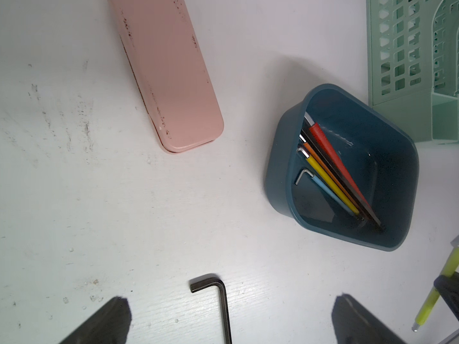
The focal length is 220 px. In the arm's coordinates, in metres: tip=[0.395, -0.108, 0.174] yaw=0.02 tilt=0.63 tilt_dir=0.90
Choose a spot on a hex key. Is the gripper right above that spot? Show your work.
Hex key: at (209, 281)
Where the gripper would land: (171, 232)
Error right in the image ≈ 0.044 m
Error up in the image ≈ -0.060 m
Image right, in the arm's axes = (cos(yaw), sin(yaw)) = (cos(0.02), sin(0.02)) = (1.000, 0.020)
Image up, in the arm's axes = (-sin(yaw), cos(yaw)) = (-0.020, 1.000)
Move = error right × image right + error up × image up = 0.044 × (1.000, 0.020) + (-0.060) × (-0.020, 1.000) = (0.045, -0.059) m
Goal = tip + move = (0.395, -0.108) + (0.045, -0.059) = (0.440, -0.167) m
Length of the move = √(0.045² + (-0.059)²) = 0.074 m
Lined up (within 0.02 m)? 0.074 ≥ 0.02, so no
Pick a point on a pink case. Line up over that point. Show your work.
Pink case: at (154, 22)
Where the gripper would land: (171, 232)
Error right in the image ≈ -0.021 m
Error up in the image ≈ 0.195 m
Image right, in the arm's axes = (cos(yaw), sin(yaw)) = (cos(0.02), sin(0.02)) = (1.000, 0.020)
Image up, in the arm's axes = (-sin(yaw), cos(yaw)) = (-0.020, 1.000)
Move = error right × image right + error up × image up = -0.021 × (1.000, 0.020) + 0.195 × (-0.020, 1.000) = (-0.025, 0.195) m
Goal = tip + move = (0.395, -0.108) + (-0.025, 0.195) = (0.370, 0.087) m
Length of the move = √((-0.025)² + 0.195²) = 0.197 m
Lined up already (within 0.02 m)? 0.197 ≥ 0.02, so no
